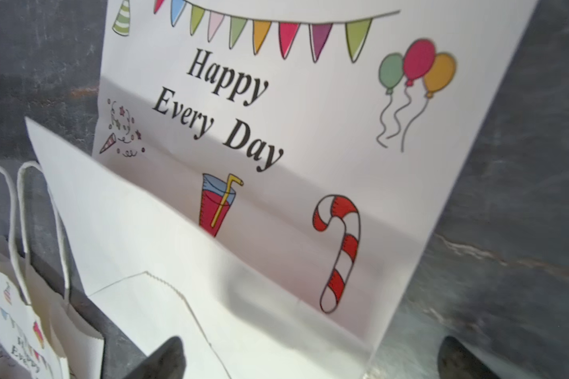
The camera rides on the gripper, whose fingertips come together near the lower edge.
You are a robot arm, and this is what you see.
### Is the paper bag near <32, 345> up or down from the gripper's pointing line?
down

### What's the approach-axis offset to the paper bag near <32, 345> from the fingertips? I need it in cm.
10.4cm

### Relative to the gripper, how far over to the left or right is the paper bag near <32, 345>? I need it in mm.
262mm to the left

